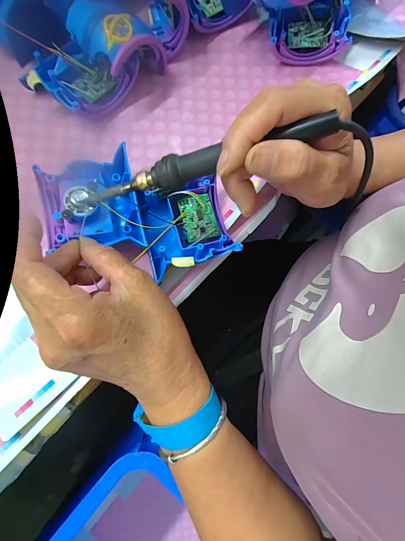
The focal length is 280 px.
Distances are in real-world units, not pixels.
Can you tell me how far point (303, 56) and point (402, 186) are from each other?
0.664ft

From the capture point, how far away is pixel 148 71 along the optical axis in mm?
316

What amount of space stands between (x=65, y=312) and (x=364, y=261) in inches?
8.45

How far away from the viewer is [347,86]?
1.015 feet

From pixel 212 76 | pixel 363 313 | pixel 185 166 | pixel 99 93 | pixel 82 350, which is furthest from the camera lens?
pixel 212 76

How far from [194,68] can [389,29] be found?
23.9 centimetres

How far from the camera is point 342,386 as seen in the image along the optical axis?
17.7cm

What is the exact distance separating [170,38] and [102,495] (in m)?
0.50

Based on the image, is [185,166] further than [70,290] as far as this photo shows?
Yes

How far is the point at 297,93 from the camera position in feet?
0.51

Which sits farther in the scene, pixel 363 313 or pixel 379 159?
pixel 379 159

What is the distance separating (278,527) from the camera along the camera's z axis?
201 millimetres

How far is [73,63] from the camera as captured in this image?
282mm

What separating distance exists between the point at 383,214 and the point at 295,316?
11.2 centimetres

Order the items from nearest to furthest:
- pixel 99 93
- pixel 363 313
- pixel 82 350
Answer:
pixel 82 350, pixel 363 313, pixel 99 93

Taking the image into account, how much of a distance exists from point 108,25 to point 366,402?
35.1 centimetres

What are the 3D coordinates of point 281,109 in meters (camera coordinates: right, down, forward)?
(0.043, -0.087, 0.153)

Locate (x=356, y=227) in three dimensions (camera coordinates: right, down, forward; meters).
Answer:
(0.133, -0.037, 0.243)

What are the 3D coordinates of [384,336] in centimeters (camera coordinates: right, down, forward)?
(11.7, 4.2, 18.1)

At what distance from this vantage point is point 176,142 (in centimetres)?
29.8

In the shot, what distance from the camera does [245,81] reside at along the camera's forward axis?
12.68 inches

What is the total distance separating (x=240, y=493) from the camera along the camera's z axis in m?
0.20
